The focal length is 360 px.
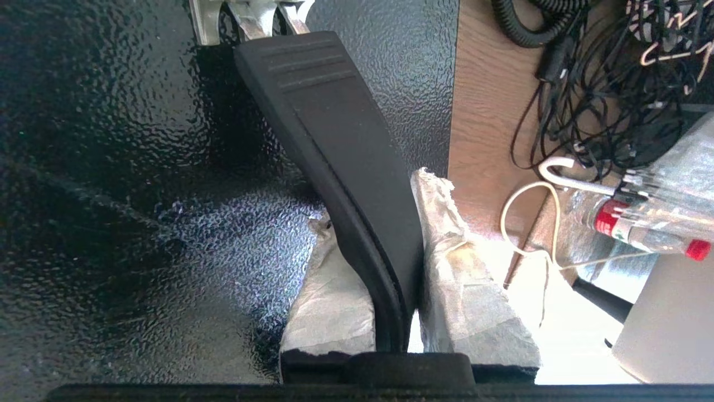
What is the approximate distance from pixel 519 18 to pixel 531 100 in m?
0.14

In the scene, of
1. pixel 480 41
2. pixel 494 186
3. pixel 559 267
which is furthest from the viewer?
pixel 559 267

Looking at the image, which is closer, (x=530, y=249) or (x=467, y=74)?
(x=467, y=74)

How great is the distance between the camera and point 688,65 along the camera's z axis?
2.097 feet

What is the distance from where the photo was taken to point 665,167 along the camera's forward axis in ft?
1.64

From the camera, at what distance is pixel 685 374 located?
2.047ft

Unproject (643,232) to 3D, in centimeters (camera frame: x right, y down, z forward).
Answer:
(48.6, 4.8, 60.6)

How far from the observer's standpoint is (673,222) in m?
0.51

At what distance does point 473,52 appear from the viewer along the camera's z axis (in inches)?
19.01

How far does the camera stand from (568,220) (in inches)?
29.55

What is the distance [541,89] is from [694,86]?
34.5 centimetres

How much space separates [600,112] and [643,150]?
0.17 m

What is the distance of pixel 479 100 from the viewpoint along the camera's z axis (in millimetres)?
530

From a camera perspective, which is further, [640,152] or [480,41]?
[640,152]

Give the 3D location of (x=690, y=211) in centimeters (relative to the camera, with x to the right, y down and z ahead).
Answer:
(45.2, 0.9, 48.4)

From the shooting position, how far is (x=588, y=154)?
2.195 ft

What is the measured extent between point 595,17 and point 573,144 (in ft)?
0.67

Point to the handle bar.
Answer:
(335, 161)
